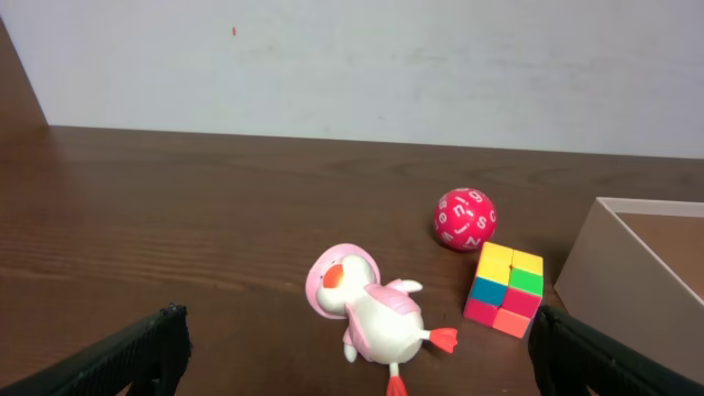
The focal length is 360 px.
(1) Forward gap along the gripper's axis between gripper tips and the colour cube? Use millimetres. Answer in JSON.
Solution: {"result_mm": 143}
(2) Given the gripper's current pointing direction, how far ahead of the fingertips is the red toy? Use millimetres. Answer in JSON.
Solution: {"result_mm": 234}
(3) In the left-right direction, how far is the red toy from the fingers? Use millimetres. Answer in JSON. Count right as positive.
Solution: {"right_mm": 107}
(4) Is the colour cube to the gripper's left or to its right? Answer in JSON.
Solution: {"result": "right"}
